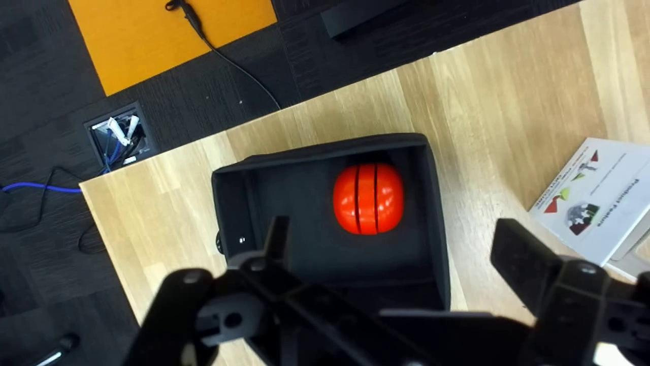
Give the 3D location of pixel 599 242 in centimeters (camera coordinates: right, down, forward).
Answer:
(15.6, 3.3, 21.1)

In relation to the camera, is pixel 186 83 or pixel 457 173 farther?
pixel 186 83

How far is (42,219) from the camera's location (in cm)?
137.3

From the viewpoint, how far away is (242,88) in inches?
43.33

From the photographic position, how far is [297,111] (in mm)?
328

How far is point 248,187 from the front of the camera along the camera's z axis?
13.34 inches

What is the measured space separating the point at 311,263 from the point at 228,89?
88.7cm

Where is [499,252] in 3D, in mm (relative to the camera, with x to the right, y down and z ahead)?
(72, 28, 154)

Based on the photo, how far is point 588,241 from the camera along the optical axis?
0.721ft

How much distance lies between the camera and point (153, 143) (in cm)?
120.8

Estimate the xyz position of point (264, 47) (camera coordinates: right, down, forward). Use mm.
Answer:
(-170, -387, 1048)

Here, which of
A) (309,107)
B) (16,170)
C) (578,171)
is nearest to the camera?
(578,171)

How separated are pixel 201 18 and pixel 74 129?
59.1 centimetres

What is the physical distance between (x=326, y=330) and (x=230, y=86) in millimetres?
1110

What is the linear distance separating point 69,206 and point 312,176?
1.352 meters

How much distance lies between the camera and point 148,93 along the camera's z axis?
1.160 meters

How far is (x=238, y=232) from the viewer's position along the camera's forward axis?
1.046 ft

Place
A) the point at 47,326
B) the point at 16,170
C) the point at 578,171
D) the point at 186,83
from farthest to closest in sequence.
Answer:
the point at 47,326 > the point at 16,170 > the point at 186,83 > the point at 578,171

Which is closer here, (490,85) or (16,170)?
(490,85)

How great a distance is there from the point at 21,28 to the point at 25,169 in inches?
18.58

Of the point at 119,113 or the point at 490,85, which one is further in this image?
the point at 119,113

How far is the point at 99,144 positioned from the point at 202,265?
3.533ft

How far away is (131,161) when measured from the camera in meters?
1.239
